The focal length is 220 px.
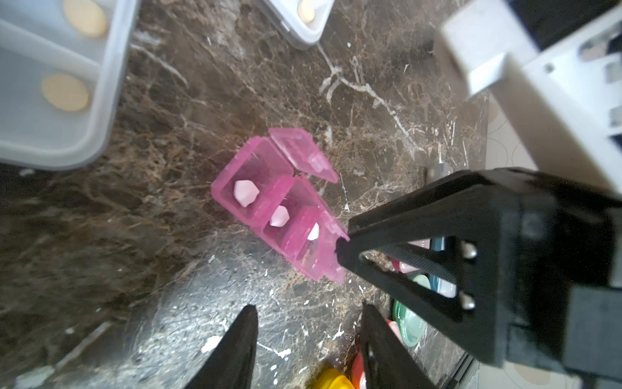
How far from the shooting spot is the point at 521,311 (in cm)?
8.3

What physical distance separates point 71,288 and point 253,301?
0.08m

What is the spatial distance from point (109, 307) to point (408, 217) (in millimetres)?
138

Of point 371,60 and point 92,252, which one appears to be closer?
point 92,252

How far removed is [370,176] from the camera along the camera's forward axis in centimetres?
21.2

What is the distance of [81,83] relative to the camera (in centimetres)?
7.8

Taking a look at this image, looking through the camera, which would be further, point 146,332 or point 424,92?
point 424,92

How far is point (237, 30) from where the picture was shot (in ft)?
0.40

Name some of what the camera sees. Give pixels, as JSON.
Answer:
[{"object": "pink three-compartment pillbox", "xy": [278, 205]}]

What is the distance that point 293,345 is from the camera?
15.8 centimetres

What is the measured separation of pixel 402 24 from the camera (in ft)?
0.79

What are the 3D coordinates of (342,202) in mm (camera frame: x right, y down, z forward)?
(30, 6, 187)

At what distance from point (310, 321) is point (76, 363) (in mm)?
128

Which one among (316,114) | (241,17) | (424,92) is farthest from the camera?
(424,92)

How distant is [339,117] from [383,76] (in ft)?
0.27

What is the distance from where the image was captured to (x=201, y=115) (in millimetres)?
112

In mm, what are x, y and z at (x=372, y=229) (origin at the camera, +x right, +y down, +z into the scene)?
(34, 17, 116)

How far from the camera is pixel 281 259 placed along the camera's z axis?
14.8 cm
